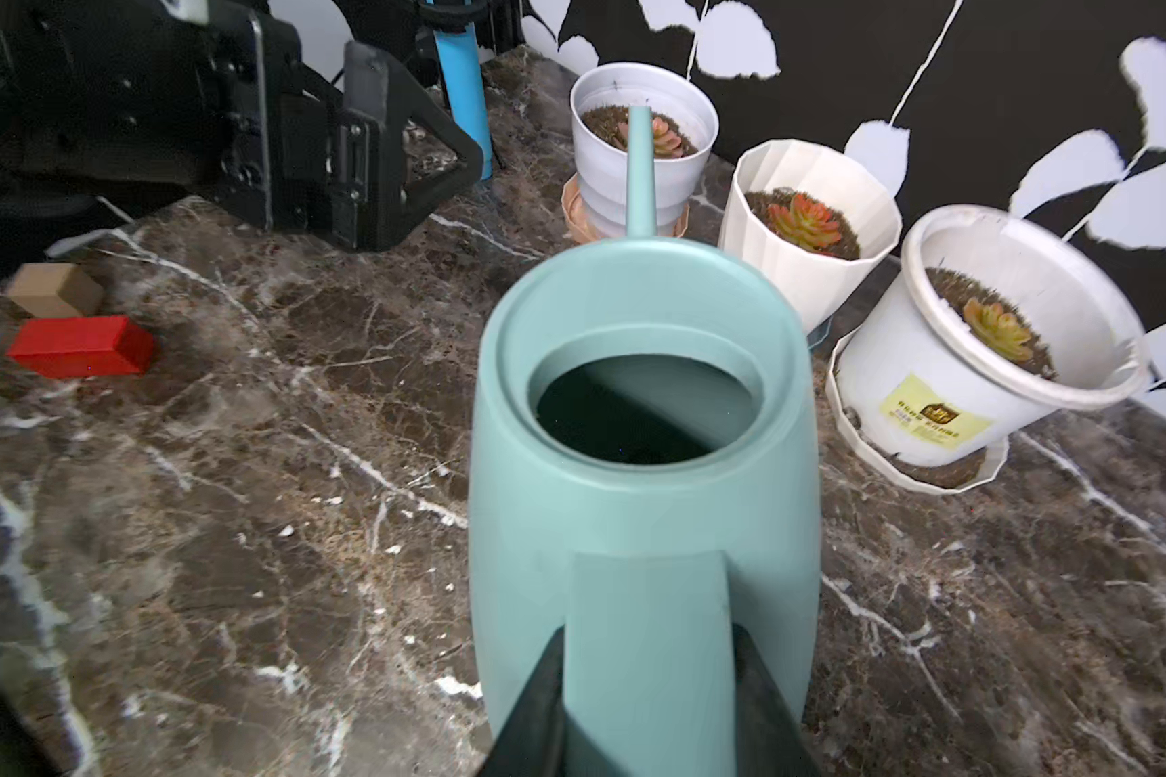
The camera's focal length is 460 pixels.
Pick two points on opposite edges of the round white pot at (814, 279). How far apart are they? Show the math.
Real span ≈ 14.0 cm
Edges: (741, 157), (863, 277)
Span in the image = sqrt((863 - 741)^2 + (277 - 157)^2) = 171 px
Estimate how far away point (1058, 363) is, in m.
0.357
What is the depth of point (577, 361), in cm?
11.3
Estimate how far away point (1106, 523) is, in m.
0.405
